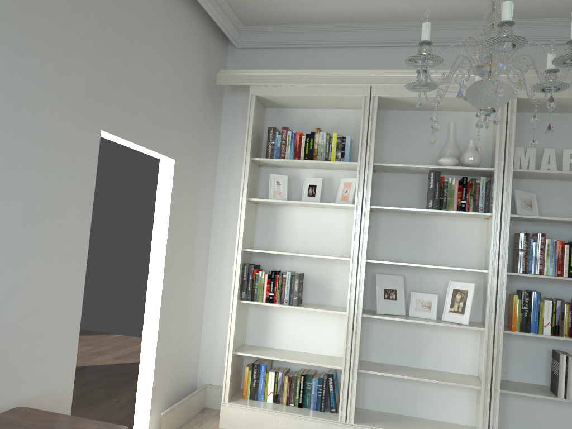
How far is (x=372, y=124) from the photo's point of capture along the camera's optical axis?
3.74 metres

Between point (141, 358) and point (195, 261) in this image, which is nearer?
point (141, 358)

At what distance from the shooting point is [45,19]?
2280mm

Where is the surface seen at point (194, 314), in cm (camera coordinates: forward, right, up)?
(415, -76, -84)

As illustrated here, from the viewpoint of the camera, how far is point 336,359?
155 inches

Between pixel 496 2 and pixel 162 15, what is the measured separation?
229cm

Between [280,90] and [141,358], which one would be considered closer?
[141,358]

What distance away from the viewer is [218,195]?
4383mm

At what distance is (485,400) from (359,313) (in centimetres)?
103

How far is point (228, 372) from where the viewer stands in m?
3.86

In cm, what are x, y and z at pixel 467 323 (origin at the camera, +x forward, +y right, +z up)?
(356, 130, -78)

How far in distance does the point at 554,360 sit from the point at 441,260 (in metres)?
1.04

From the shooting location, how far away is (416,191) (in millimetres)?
3992

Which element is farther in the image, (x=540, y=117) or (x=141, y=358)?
(x=540, y=117)

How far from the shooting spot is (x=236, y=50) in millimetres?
4452

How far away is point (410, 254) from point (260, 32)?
2321 millimetres

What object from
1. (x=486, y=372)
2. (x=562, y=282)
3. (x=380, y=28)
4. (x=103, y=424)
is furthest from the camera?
(x=380, y=28)

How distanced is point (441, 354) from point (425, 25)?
2.90 meters

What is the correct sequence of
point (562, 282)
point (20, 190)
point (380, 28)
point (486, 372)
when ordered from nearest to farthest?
1. point (20, 190)
2. point (486, 372)
3. point (562, 282)
4. point (380, 28)

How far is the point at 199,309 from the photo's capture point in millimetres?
4246

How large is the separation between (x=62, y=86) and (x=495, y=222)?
286 centimetres

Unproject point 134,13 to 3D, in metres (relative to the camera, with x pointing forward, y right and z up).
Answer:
(2.98, -0.91, 1.21)

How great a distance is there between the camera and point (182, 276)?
3.87 m
